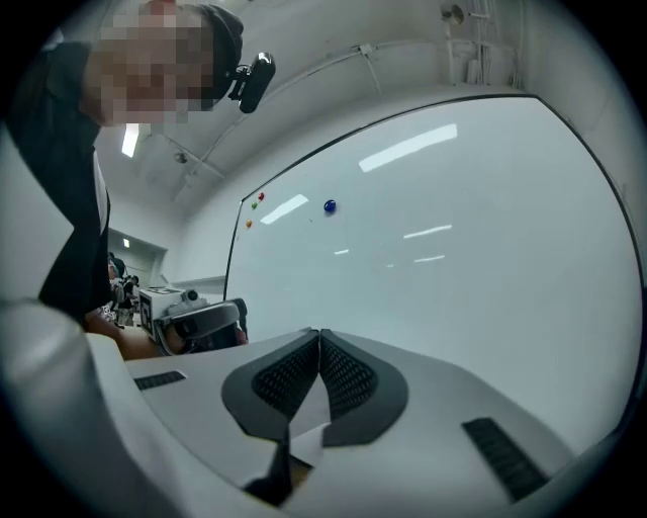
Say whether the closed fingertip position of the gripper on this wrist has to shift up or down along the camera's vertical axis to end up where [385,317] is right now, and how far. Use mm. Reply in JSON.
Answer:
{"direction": "down", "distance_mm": 44}

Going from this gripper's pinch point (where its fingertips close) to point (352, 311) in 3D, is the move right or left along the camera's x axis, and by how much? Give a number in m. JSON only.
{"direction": "right", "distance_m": 0.059}

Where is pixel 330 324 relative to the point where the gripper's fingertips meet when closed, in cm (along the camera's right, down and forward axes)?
(2.1, 7.4, 16.6)

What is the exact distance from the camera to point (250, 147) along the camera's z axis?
1.579 meters

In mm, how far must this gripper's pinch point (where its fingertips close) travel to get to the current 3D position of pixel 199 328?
151

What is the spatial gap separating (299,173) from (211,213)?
2.014 metres

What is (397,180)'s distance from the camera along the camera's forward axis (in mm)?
265

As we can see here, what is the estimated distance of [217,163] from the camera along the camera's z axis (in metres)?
1.703

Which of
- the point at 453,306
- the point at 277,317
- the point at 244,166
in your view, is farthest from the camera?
the point at 244,166

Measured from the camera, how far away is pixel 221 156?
5.259ft

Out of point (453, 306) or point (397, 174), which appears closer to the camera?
point (453, 306)

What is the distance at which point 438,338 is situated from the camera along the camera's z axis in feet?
0.570

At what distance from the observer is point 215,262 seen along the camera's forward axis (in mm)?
1411

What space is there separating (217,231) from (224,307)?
1.832 meters

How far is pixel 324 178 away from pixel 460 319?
1.346 feet

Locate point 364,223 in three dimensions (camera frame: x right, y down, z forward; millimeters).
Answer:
(80, -64, 284)

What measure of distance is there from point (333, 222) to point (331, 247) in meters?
0.057

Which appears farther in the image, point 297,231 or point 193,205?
point 193,205

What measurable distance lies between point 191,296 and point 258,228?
0.334 m

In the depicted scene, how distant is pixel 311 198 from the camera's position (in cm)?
38.1

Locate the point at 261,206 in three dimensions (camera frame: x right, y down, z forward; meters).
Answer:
(-0.226, -0.182, 0.525)

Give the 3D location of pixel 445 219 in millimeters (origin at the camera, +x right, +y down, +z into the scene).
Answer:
(198, -61, 205)

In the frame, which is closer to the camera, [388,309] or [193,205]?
[388,309]

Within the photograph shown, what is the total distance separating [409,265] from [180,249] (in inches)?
138.81

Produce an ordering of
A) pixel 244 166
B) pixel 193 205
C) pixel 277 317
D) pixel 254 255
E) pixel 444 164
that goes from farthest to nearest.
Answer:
pixel 193 205, pixel 244 166, pixel 254 255, pixel 277 317, pixel 444 164

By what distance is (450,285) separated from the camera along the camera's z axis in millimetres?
183

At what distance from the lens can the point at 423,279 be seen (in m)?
0.207
